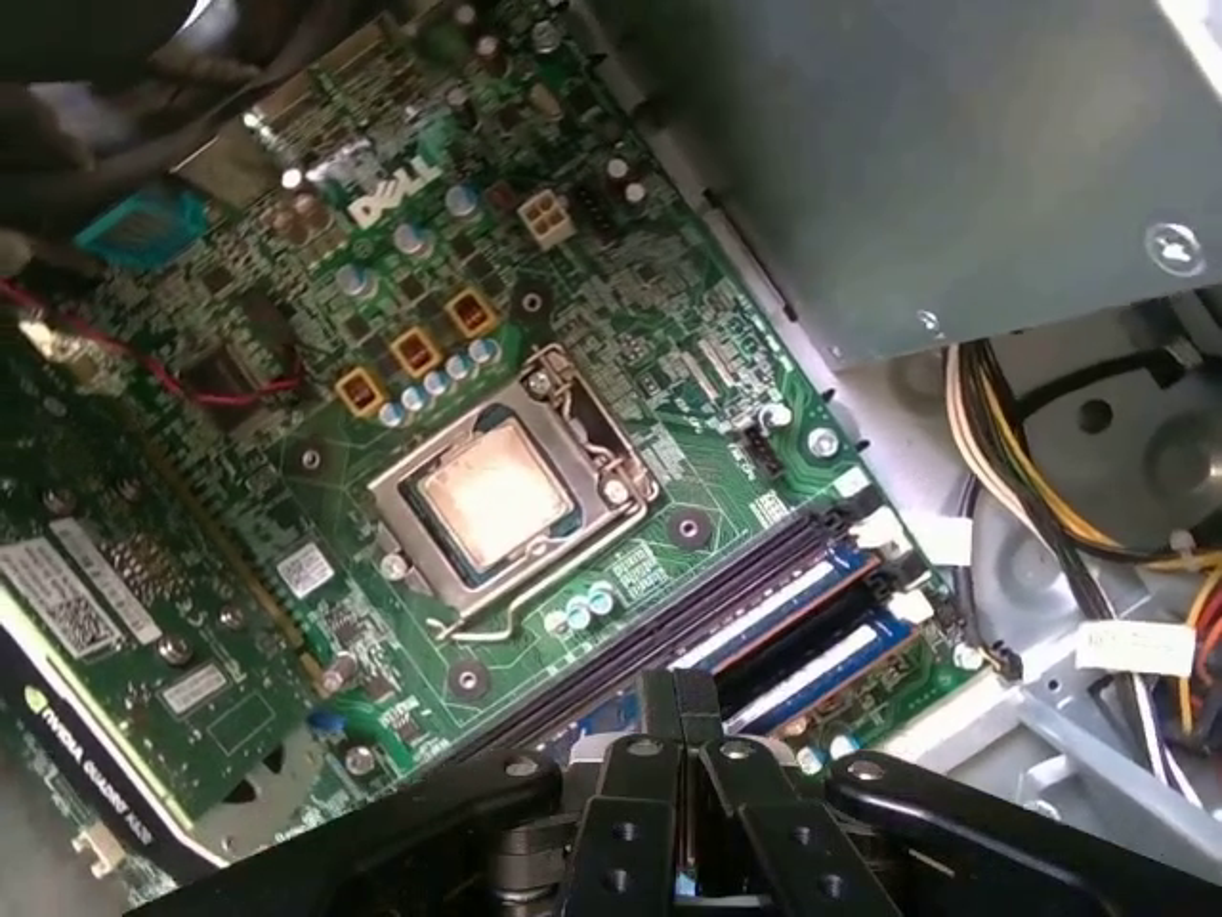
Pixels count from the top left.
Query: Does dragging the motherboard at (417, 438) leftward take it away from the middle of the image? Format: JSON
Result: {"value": "yes"}
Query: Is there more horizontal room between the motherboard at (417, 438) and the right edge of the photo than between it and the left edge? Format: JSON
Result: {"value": "yes"}
